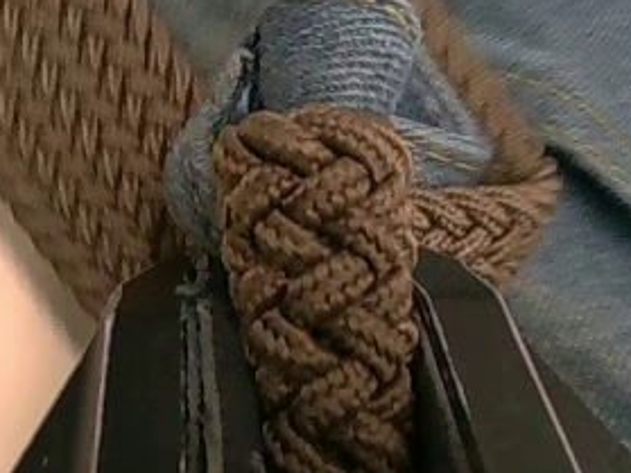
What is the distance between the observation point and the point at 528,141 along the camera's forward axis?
0.119 metres

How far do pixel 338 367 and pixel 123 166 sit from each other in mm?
53

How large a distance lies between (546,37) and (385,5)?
0.063 m

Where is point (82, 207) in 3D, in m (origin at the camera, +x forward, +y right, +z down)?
(0.114, -0.030, -0.004)

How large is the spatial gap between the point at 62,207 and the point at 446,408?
6.7 cm

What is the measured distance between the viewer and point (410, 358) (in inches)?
2.86

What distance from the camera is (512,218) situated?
108mm

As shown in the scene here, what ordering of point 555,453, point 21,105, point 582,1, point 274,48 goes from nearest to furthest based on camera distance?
point 555,453 → point 274,48 → point 21,105 → point 582,1

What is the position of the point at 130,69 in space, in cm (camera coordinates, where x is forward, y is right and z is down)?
(11.4, -2.4, -2.2)

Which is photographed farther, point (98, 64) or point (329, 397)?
point (98, 64)

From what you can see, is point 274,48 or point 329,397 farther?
point 274,48

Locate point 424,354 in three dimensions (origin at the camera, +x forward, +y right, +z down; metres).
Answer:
(0.072, 0.008, 0.009)

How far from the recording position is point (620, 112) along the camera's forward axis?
0.475ft

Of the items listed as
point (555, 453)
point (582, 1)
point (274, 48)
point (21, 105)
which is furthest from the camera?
point (582, 1)

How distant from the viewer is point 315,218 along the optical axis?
0.072 meters

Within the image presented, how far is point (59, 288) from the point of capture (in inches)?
4.61

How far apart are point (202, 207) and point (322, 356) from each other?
2.9 centimetres

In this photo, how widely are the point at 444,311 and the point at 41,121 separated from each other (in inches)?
2.61

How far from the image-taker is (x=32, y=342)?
0.117 meters

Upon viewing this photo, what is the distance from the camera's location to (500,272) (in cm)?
10.7

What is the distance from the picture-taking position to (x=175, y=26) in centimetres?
12.9

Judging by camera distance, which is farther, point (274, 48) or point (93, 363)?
point (274, 48)

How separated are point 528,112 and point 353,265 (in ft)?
0.251
